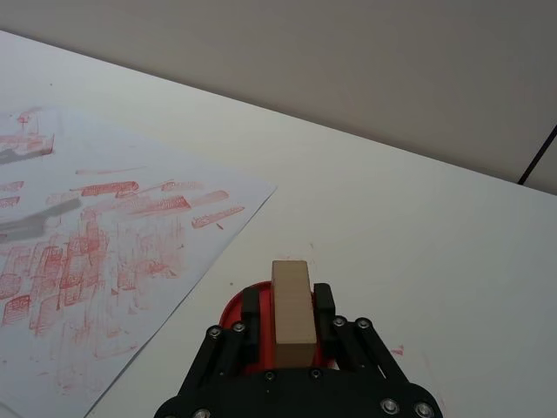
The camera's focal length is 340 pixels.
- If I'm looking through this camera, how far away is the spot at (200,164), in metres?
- ~0.306 m
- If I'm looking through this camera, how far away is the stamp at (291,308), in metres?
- ~0.151 m
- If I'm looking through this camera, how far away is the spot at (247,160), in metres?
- ~0.314 m
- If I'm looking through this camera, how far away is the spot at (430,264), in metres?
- ~0.238 m
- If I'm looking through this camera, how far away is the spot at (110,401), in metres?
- ~0.165 m
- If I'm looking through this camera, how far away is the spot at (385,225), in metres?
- ~0.262 m
